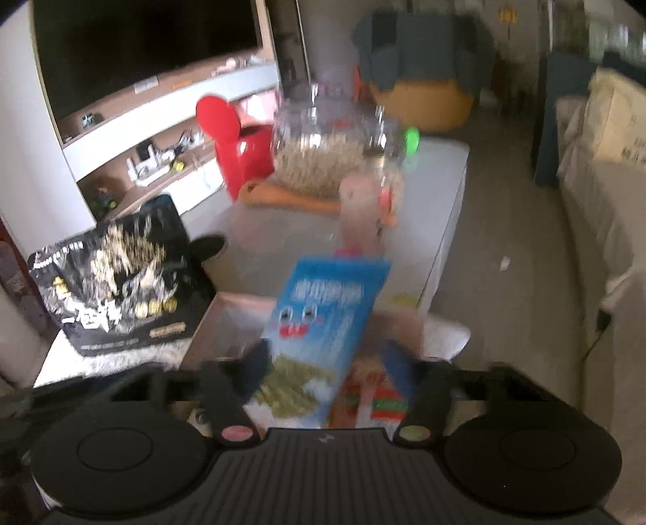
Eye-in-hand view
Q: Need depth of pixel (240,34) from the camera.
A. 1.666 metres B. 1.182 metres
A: A. 1.666 metres
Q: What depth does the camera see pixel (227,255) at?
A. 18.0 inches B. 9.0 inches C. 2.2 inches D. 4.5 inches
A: A. 18.0 inches
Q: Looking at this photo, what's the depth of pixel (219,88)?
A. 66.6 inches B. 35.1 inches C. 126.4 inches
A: A. 66.6 inches
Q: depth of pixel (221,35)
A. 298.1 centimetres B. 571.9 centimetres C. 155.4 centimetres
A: C. 155.4 centimetres
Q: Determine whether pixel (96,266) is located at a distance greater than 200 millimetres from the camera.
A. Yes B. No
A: A. Yes
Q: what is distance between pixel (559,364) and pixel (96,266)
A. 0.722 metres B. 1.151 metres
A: B. 1.151 metres
